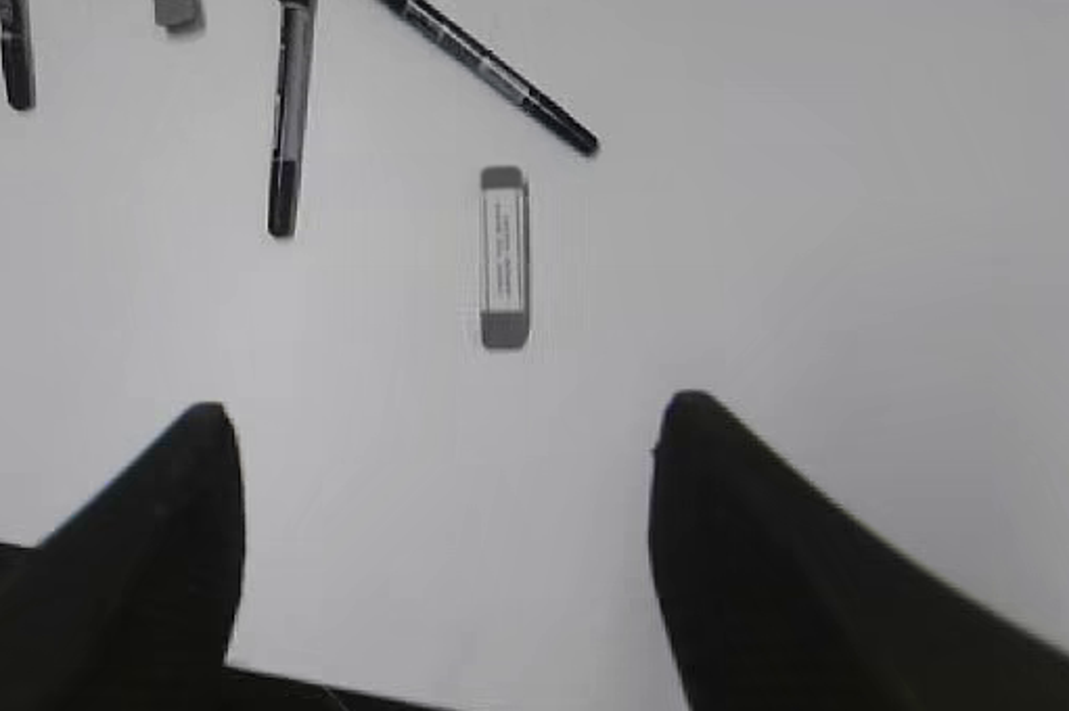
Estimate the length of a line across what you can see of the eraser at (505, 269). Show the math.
Actual size ≈ 6.7 cm
Endpoints: (505, 166), (505, 350)
Size in pixels = 350 - 166 = 184 px
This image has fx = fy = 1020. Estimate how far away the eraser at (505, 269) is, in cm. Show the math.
Depth = focal length × actual size / size in pixels = 1020 × 6.7 / 184 = 37.1 cm
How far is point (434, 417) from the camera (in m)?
0.364
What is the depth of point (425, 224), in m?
0.382
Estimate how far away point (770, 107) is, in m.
0.386
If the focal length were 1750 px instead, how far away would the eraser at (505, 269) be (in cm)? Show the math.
Depth = focal length × actual size / size in pixels = 1750 × 6.7 / 184 = 63.7 cm
